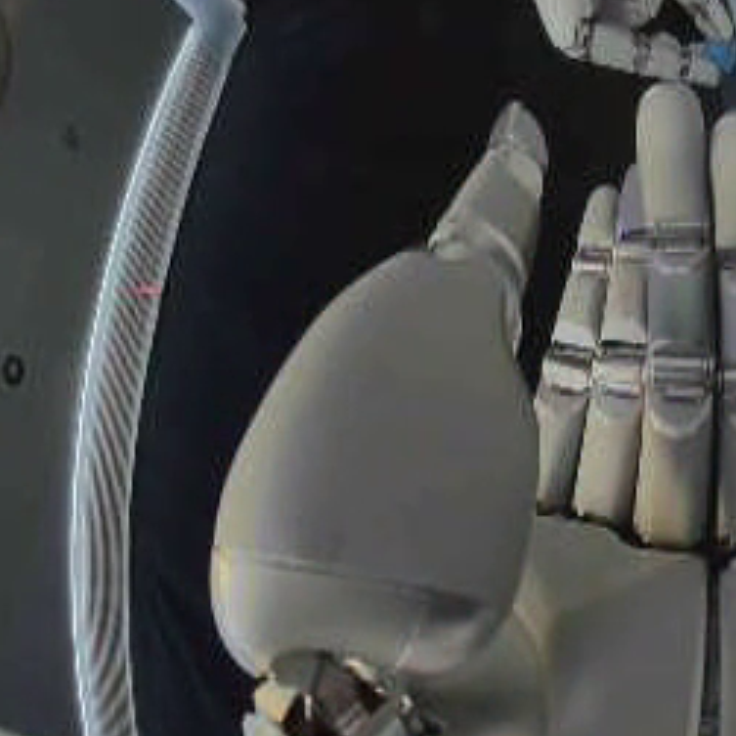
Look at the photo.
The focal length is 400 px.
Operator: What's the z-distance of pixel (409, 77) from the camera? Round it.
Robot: 92 centimetres
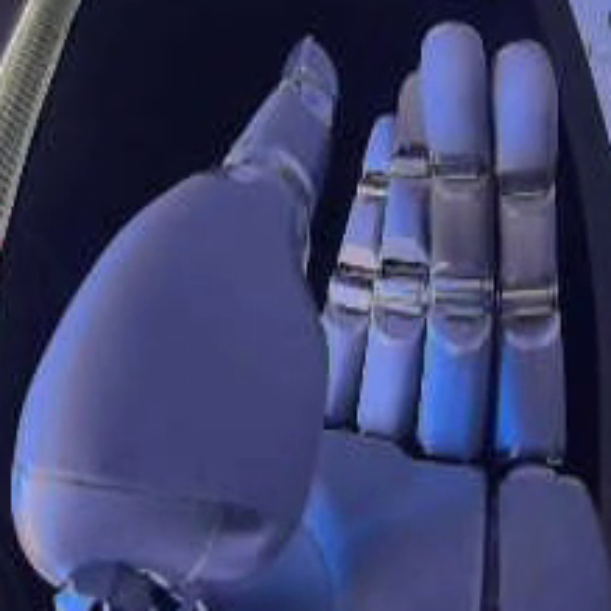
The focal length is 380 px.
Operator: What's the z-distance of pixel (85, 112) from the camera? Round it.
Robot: 115 centimetres
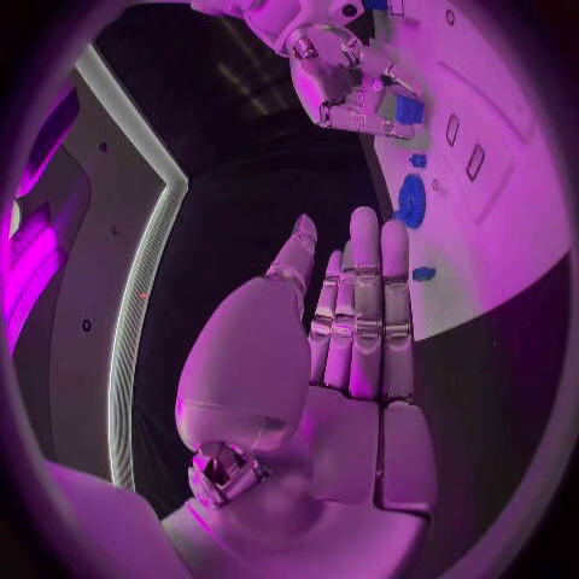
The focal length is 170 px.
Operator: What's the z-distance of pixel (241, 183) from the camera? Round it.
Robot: 113 centimetres
